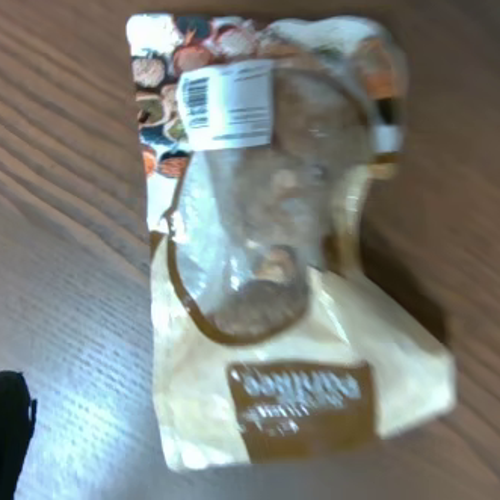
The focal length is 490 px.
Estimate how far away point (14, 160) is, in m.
0.24
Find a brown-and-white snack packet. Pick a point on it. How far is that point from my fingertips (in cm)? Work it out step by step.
Where the fingertips would meet: at (269, 402), depth ≈ 9.5 cm
Brown-and-white snack packet: at (302, 370), depth ≈ 22.2 cm
Ahead = object depth - fingertip depth = 22.2 - 9.5 = 12.7 cm
Right of the fingertips ≈ 1.4 cm
Down from the fingertips ≈ 3.0 cm
Straight-line distance = √(ahead² + right² + down²) = √(12.7² + 1.4² + 3.0²) = 13.1 cm
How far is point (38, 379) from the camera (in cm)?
25.1
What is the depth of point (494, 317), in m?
0.27
